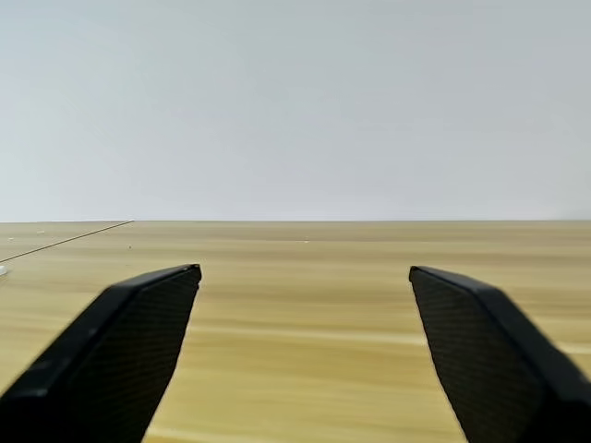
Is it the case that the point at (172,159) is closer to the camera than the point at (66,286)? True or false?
False.

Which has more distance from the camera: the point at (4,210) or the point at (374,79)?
That's the point at (4,210).

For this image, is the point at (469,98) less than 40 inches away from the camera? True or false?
True.

